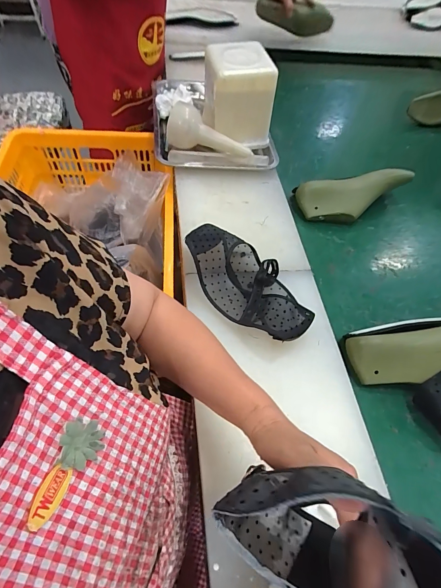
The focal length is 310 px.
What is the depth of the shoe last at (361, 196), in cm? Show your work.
Endpoints: (294, 196), (414, 177)
True size ≈ 28.6 cm
Apparent size = sqrt((414 - 294)^2 + (196 - 177)^2) = 121 px
Distance = focal length * true size / apparent size = 310 * 28.6 / 121 = 73.3 cm
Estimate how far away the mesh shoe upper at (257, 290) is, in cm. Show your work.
Endpoints: (184, 243), (314, 320)
True size ≈ 25.8 cm
Apparent size = sqrt((314 - 184)^2 + (320 - 243)^2) = 151 px
Distance = focal length * true size / apparent size = 310 * 25.8 / 151 = 53.0 cm
